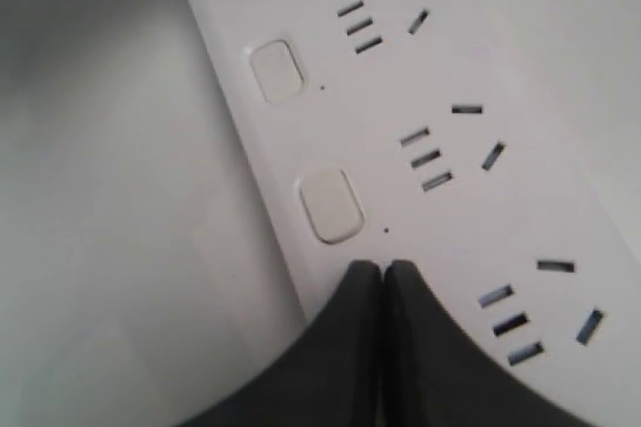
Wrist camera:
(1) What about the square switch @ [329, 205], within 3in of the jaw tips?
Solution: yes
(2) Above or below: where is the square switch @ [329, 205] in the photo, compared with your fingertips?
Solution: above
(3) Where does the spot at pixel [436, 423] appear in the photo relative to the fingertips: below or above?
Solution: below
